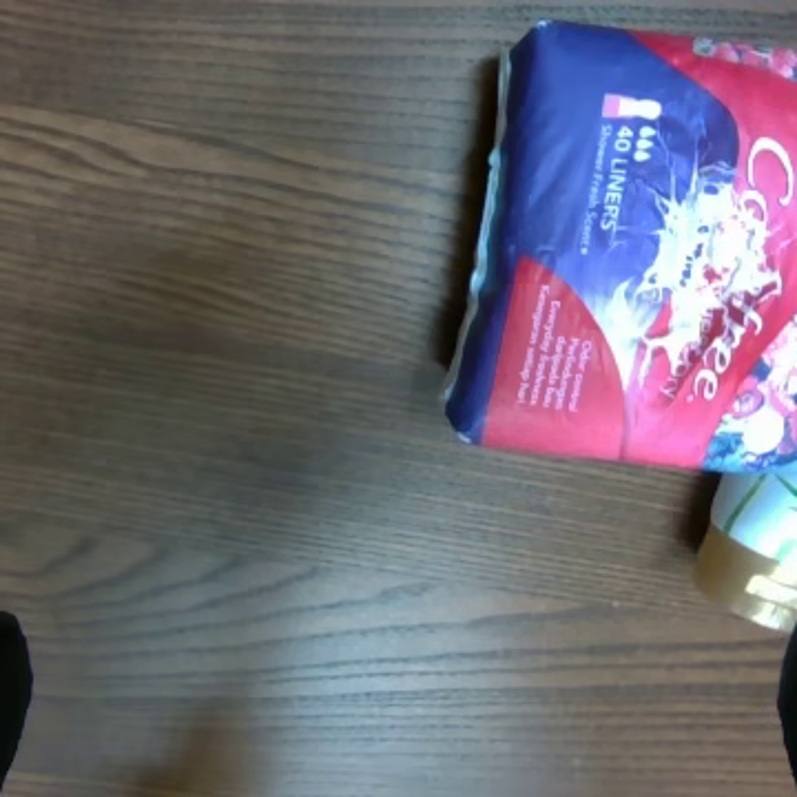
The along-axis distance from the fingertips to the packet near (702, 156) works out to 14.8 cm.
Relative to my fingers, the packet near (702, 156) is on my right.
